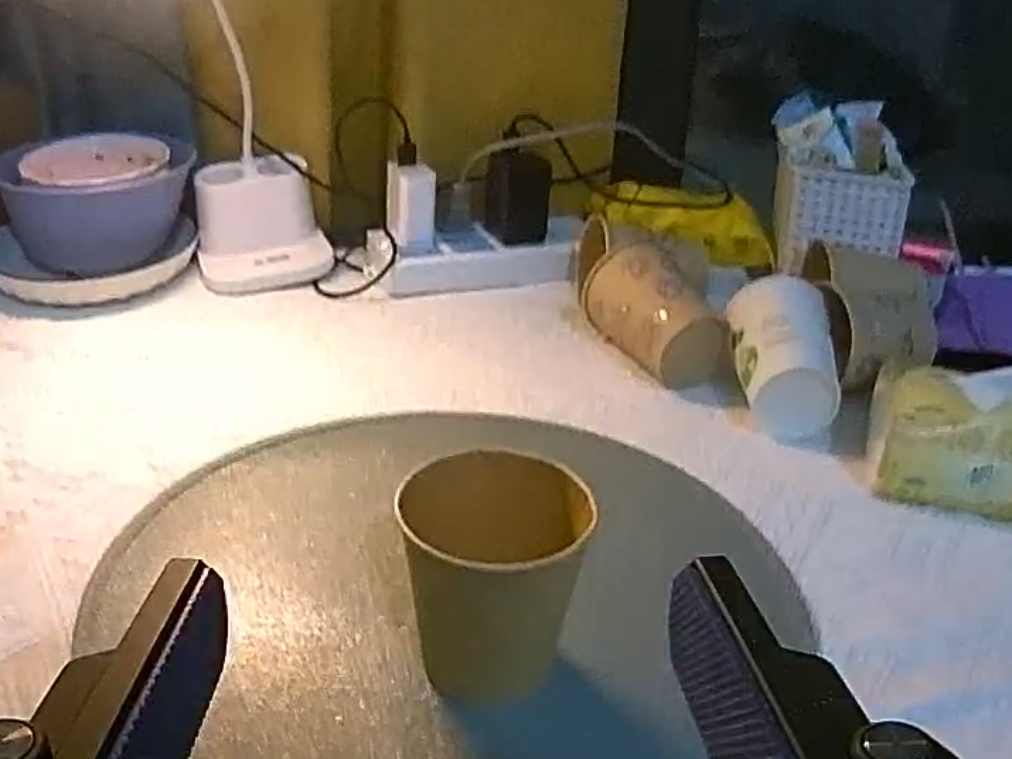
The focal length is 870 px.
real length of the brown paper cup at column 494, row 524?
About 3.6 in.

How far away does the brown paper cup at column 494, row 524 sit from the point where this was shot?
About 12.8 in.

